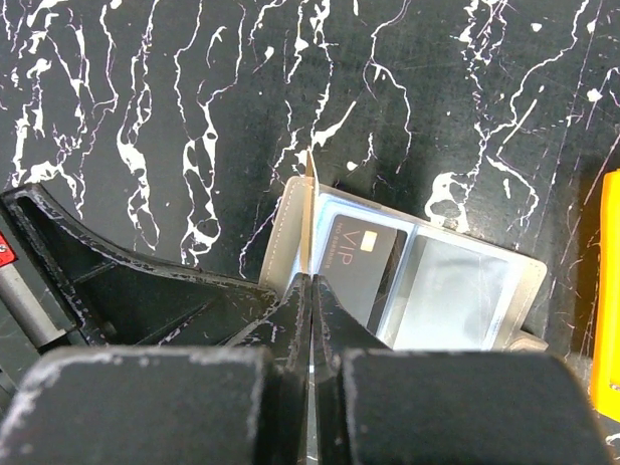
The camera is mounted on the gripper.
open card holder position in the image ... x=464, y=282
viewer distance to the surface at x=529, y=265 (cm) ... 22.1
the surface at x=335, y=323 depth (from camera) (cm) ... 9.6
